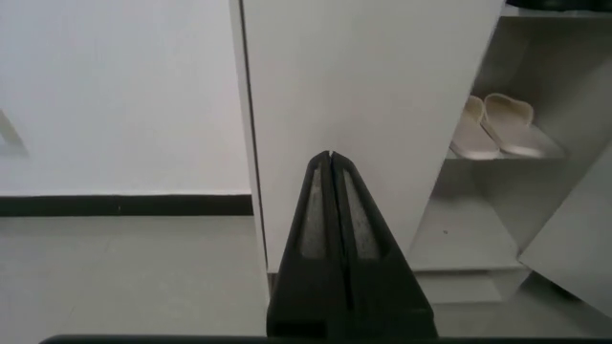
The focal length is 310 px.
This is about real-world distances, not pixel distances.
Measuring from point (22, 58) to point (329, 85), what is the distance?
25.04 inches

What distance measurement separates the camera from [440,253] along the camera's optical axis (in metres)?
0.639

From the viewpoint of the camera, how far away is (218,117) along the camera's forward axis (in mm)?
690

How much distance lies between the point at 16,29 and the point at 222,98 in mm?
375

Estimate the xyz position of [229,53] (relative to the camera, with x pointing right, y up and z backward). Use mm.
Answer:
(-142, 235, -603)

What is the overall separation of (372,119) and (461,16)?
136mm

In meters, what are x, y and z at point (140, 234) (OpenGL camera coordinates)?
(-0.426, -0.150, -0.815)

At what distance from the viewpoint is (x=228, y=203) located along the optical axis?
0.834 metres

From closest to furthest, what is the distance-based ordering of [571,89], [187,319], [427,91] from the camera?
1. [427,91]
2. [571,89]
3. [187,319]

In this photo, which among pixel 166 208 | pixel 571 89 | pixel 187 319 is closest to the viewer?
pixel 571 89

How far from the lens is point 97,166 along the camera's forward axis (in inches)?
30.14

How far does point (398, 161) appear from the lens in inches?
16.68

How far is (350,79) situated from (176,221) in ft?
2.218

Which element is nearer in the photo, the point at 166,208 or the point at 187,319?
the point at 187,319

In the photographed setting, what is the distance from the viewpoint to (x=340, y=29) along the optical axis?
31.1 cm

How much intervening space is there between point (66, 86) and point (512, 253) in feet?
3.185

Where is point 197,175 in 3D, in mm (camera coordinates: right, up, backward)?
(-267, 3, -788)

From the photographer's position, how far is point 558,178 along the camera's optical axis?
53.9cm

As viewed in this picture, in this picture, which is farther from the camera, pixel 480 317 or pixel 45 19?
pixel 480 317

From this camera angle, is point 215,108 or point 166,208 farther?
point 166,208

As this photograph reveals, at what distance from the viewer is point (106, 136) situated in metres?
0.713

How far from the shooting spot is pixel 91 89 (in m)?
0.645

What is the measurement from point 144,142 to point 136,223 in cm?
24.7
